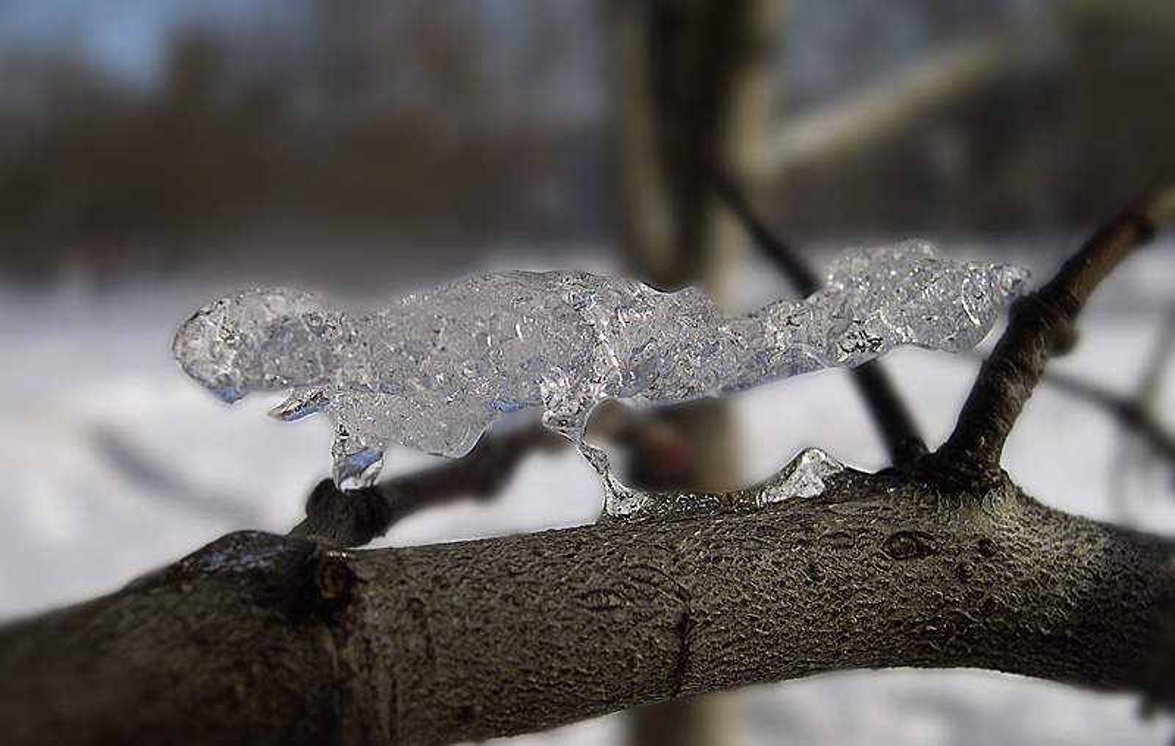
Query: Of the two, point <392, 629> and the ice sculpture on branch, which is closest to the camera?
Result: Point <392, 629>.
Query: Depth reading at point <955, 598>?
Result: ~6.1 in.
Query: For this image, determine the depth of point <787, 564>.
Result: ~5.9 in.
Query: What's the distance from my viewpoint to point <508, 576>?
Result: ~5.7 in.
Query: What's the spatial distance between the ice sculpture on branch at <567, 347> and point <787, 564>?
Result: ~1.5 in.
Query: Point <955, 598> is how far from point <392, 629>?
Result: ~2.6 in.
